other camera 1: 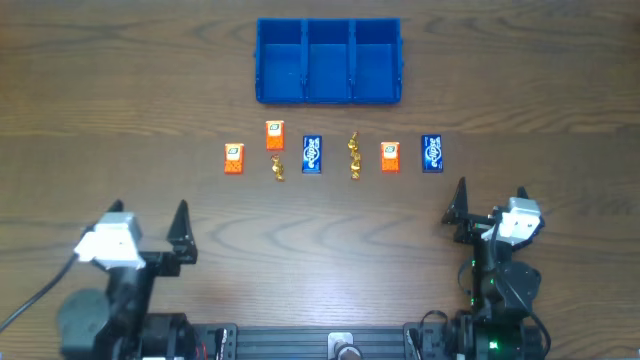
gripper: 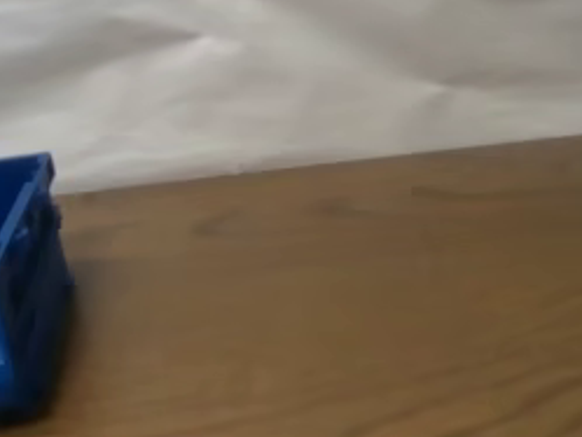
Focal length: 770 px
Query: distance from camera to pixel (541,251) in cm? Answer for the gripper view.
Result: 47.7
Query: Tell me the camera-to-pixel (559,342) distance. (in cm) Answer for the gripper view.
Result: 39.4
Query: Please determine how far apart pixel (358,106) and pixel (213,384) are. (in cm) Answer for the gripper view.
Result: 29.3
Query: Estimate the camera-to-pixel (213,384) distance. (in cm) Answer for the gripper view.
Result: 39.0
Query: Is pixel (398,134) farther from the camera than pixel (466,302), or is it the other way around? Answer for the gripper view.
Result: pixel (398,134)
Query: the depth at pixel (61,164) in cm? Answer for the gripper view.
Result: 60.6
